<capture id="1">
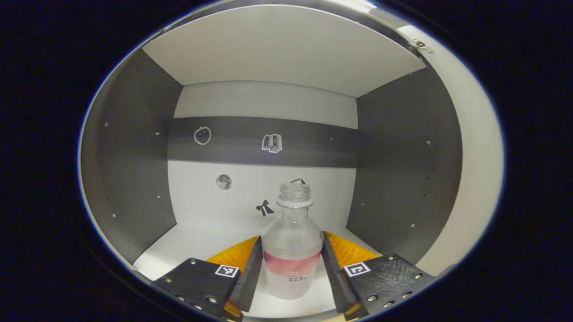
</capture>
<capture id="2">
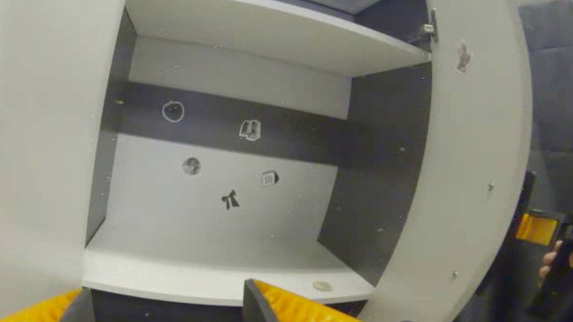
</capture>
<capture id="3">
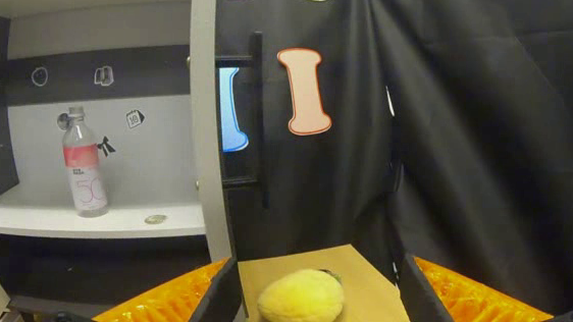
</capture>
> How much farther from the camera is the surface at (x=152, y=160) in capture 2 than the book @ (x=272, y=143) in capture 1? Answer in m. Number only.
0.27
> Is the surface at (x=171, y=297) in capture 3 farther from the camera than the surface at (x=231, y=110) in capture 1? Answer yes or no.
no
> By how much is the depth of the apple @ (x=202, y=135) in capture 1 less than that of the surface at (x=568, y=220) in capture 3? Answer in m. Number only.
0.27
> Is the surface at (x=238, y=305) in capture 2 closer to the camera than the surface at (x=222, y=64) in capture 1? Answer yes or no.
no
